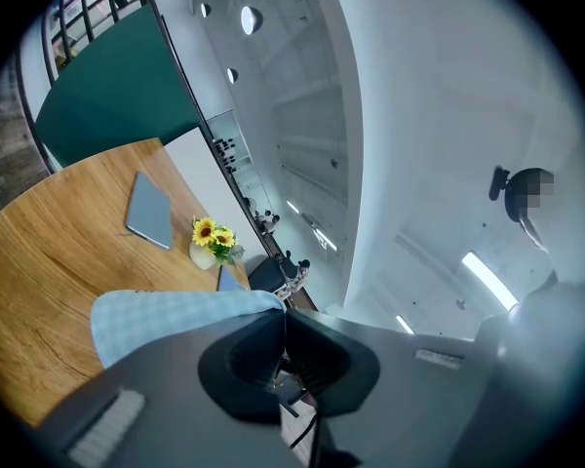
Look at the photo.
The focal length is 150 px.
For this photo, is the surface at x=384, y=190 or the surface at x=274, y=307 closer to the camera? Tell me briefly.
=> The surface at x=274, y=307 is the nearer one.
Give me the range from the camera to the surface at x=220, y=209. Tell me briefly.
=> 0.86m, roughly.
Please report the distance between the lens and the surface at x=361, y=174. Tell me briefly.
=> That's 1.50m.
